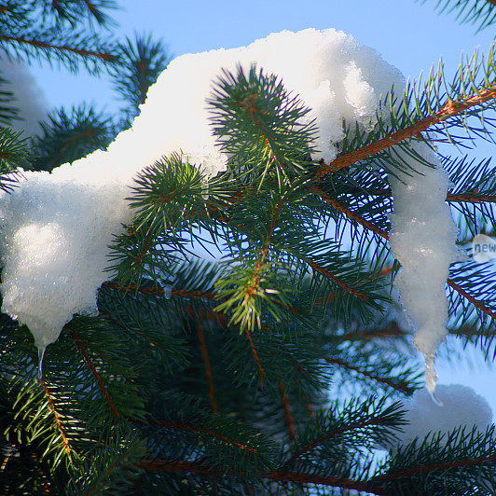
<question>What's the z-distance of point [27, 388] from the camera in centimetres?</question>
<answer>about 46.9 centimetres</answer>
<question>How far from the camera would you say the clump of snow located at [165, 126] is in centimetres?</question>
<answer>about 42.1 centimetres</answer>
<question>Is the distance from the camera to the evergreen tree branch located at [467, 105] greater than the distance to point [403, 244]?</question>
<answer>nope</answer>
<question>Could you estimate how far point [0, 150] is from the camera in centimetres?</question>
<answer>about 38.3 centimetres</answer>
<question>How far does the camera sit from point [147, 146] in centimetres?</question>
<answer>about 42.2 centimetres</answer>
